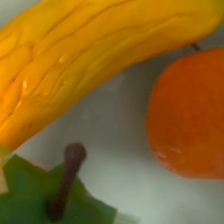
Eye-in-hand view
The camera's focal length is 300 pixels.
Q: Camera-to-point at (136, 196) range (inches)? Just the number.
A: 6.1
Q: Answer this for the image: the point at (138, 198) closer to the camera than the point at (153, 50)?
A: No.
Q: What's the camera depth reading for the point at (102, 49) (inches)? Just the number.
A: 4.0
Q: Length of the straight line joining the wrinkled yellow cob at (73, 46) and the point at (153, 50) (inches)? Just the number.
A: 1.2
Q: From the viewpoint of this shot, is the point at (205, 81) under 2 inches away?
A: No.
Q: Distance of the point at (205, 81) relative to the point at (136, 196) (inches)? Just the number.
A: 2.6
